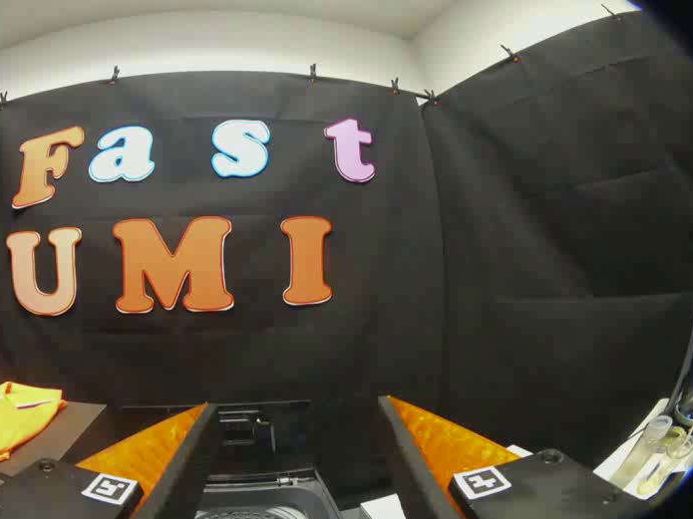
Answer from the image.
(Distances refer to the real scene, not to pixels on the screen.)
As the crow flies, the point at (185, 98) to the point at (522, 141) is 1.292 m.
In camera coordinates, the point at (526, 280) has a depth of 1.004 m.
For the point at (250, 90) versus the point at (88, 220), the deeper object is the point at (250, 90).
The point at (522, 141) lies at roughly 1.014 m from the camera.
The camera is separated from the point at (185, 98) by 0.956 m.
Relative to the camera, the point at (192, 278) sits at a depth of 0.897 m.
